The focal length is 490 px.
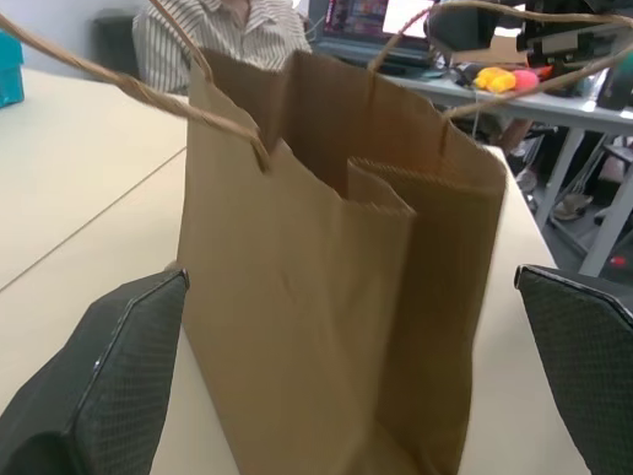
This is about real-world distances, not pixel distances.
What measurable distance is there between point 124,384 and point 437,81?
48.77 inches

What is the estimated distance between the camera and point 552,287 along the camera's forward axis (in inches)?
3.57

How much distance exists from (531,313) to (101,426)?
3.21 inches

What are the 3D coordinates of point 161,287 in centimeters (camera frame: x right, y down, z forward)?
(-2.8, 0.9, 8.7)

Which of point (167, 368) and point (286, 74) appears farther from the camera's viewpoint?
point (286, 74)

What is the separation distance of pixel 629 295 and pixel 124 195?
19.81 inches

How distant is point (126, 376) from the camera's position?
0.067 m

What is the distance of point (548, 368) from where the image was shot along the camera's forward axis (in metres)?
0.092

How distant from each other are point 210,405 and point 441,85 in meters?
1.066

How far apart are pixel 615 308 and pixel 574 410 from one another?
21 millimetres

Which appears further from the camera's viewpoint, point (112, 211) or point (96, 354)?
point (112, 211)

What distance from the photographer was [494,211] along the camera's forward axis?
0.161 m

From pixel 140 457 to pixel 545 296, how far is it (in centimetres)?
7.7

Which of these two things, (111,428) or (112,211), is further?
(112,211)

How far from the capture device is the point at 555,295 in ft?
0.294

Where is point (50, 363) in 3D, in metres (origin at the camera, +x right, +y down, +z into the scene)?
(-0.036, 0.017, 0.064)

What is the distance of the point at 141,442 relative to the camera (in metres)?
0.071

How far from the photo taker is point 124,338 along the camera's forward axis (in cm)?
6.8

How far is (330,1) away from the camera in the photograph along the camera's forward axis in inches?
51.90

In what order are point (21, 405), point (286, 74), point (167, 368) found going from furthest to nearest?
point (286, 74) > point (167, 368) > point (21, 405)

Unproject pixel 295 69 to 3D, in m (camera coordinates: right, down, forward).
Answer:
(-0.012, -0.096, 0.277)

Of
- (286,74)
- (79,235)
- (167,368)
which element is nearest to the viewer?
(167,368)

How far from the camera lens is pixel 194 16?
949 mm
